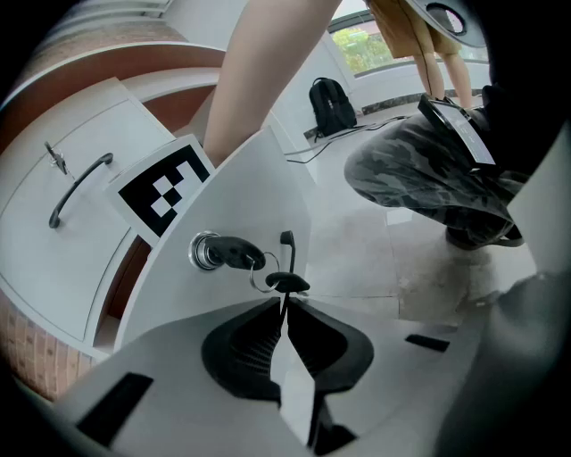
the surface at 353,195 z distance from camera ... 59.0 centimeters
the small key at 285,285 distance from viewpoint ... 10.4 centimeters
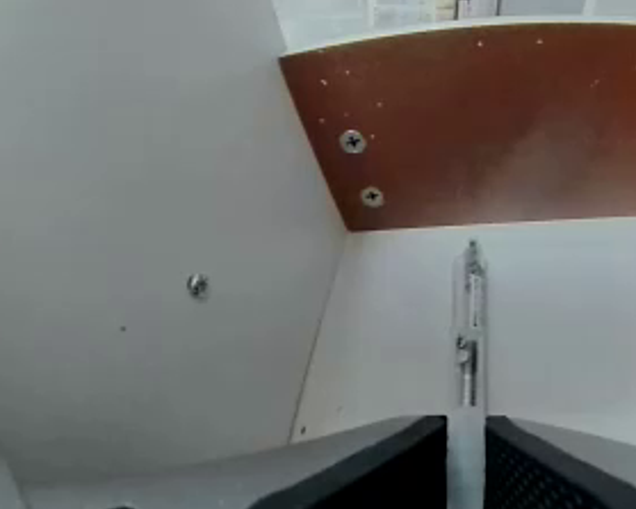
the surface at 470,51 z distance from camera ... 10.6 centimeters
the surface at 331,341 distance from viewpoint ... 15.4 centimeters
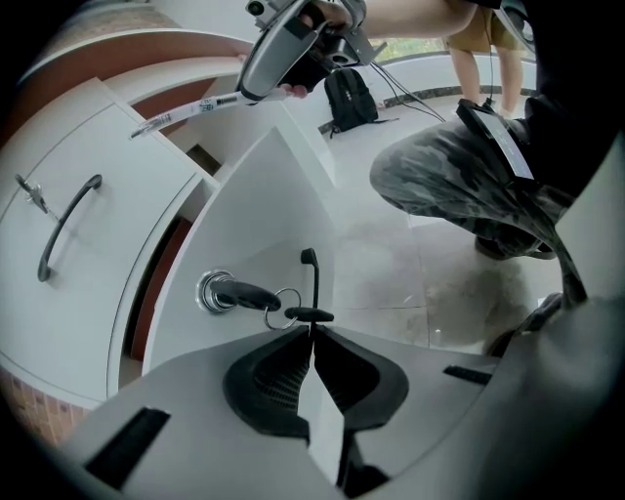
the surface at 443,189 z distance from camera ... 15.6 centimeters
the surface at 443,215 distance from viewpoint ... 18.8 centimeters
